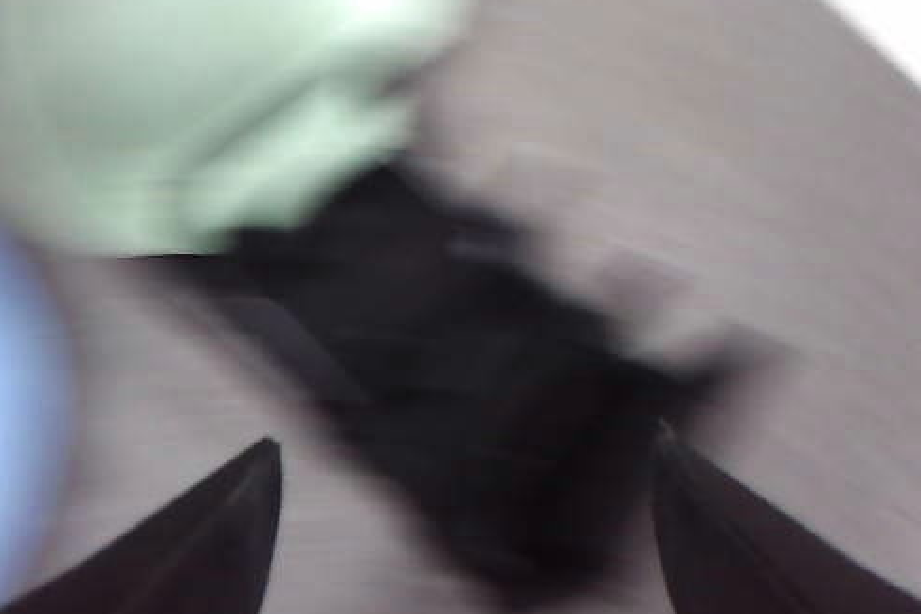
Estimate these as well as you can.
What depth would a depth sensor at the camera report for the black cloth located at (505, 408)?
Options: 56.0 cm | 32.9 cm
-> 32.9 cm
